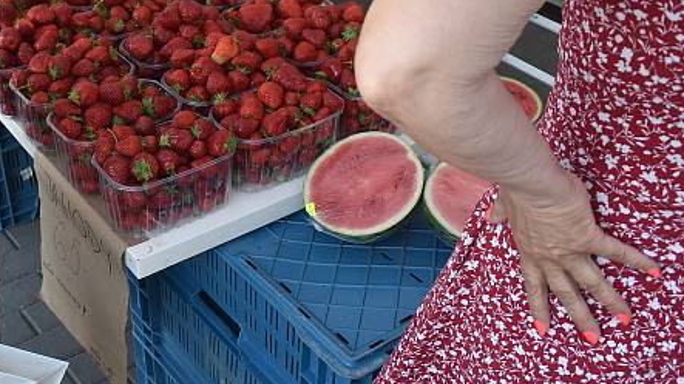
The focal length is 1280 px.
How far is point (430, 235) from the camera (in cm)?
208.3
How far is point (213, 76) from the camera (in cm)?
219.3
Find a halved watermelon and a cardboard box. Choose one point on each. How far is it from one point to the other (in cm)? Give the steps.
Halved watermelon: at (363, 185), depth ≈ 208.9 cm
Cardboard box: at (84, 273), depth ≈ 226.3 cm
Offset across the image ≈ 49.4 cm
Depth offset = 226.3 − 208.9 = 17.4 cm
Straight-line distance = √(offset across the image² + depth offset²) = √(49.4² + 17.4²) = 52.4 cm
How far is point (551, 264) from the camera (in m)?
1.49
